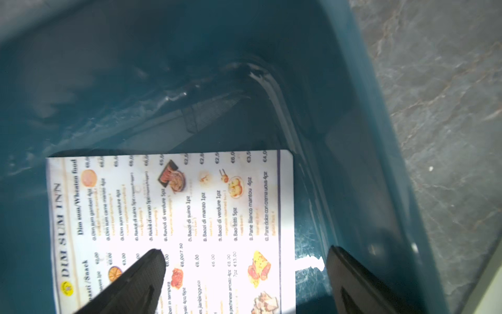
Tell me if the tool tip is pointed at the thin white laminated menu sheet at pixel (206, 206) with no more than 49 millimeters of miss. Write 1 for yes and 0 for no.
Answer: 1
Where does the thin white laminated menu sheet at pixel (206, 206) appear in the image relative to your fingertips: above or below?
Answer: Above.
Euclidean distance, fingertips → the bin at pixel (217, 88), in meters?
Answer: 0.104 meters.
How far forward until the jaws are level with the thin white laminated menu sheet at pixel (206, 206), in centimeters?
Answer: 4.2 centimeters.
